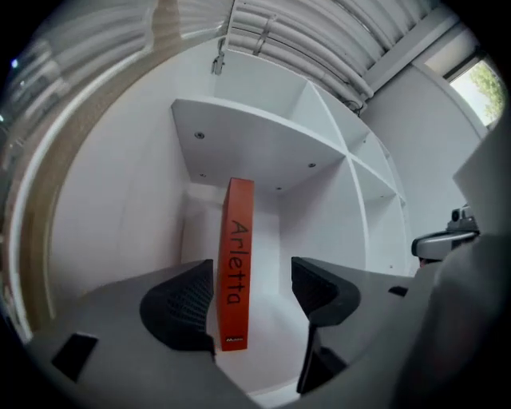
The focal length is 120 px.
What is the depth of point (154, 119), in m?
0.077
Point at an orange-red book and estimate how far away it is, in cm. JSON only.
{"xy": [236, 263], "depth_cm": 12.9}
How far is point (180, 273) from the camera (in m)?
0.061
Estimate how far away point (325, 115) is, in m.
0.209
